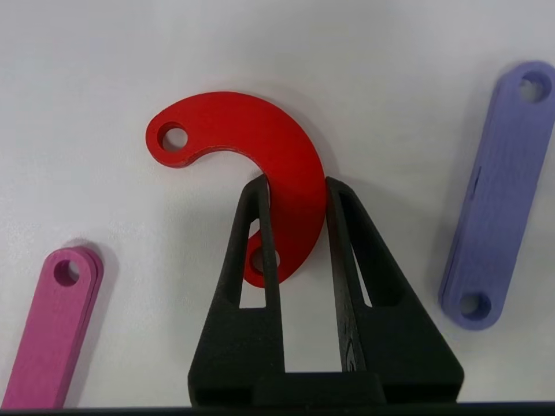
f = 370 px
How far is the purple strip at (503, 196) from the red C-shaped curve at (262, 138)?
8.0 centimetres
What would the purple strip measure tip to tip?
8.9 centimetres
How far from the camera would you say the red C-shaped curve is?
11.7 centimetres
